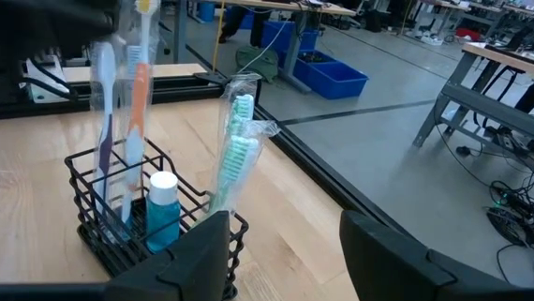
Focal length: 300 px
The remaining forward travel before the fingers are even with the teal tube seen at (162, 211) is 0.133 metres.
To bring the tool in line with the teal tube seen at (162, 211), nudge it left.
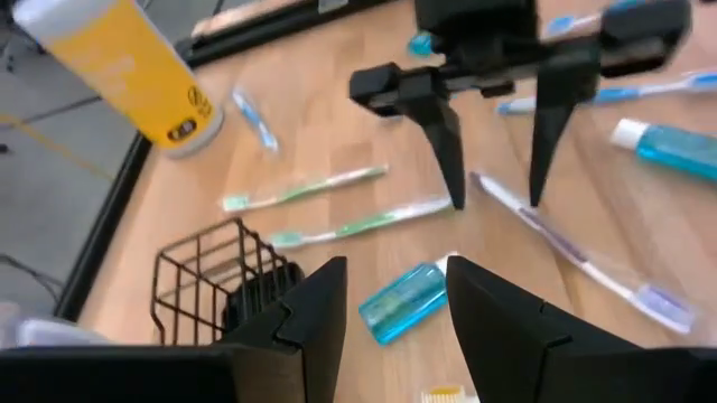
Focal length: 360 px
The remaining forward travel before the fingers are even with the caddy seen at (219, 279) is 0.225 metres.
To bring the tool in line with the teal tube seen at (403, 302), nudge it right.
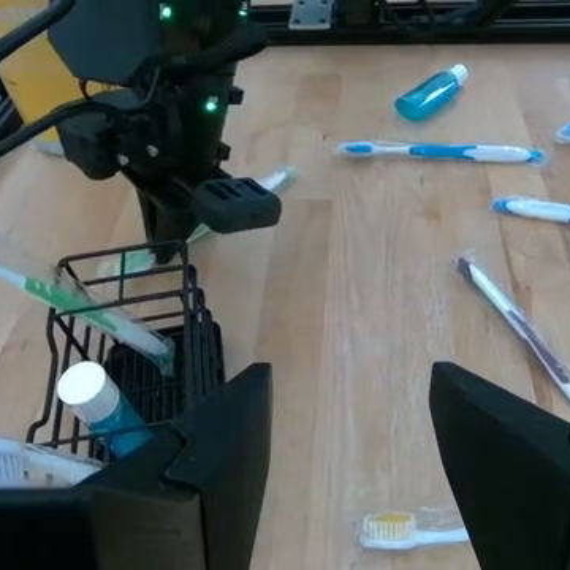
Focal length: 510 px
The remaining forward travel before the fingers are even with the teal tube seen at (103, 406) is 0.110 metres.
To bring the tool in line with the teal tube seen at (103, 406), nudge it left.
